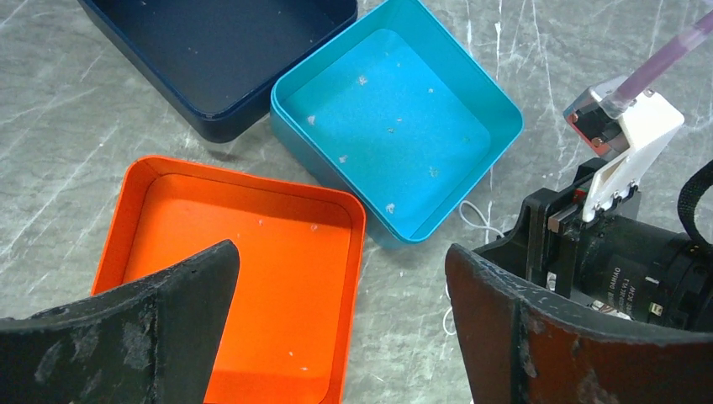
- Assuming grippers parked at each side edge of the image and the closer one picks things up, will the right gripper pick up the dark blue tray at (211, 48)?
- no
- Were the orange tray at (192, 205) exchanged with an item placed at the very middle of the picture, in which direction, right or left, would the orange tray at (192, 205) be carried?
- right
